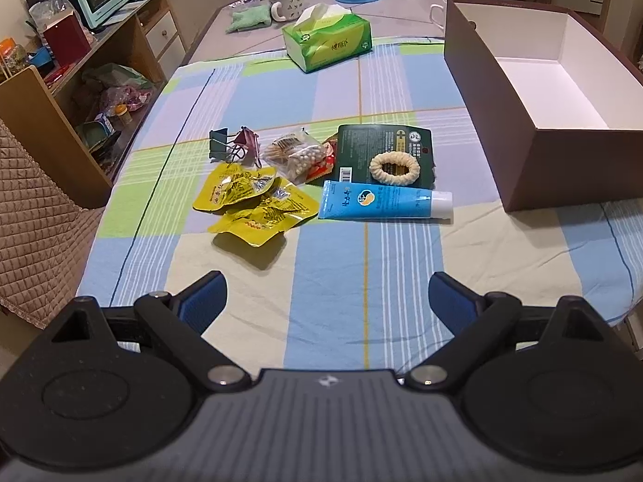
<question>Depth to the yellow packets at (262,207), please. Measure in millimetres. No need to be exact. Digits only.</question>
<answer>364</answer>
<question>To grasp the blue tube at (382,201), what opening width is needed, in millimetres? No need to be exact. Digits only.</question>
<answer>36</answer>
<question>I'd like to know which is nearer the camera: the green card at (382,146) or the desk at (251,296).</question>
<answer>desk</answer>
<question>Distance of the desk at (251,296) relative to the blue tube at (382,201), in millimetres? No need to be exact. Digits only.</question>
<answer>163</answer>
<question>In the real world, how long is the blue tube at (382,201), in millimetres? No need to be exact. Digits only.</question>
<answer>141</answer>
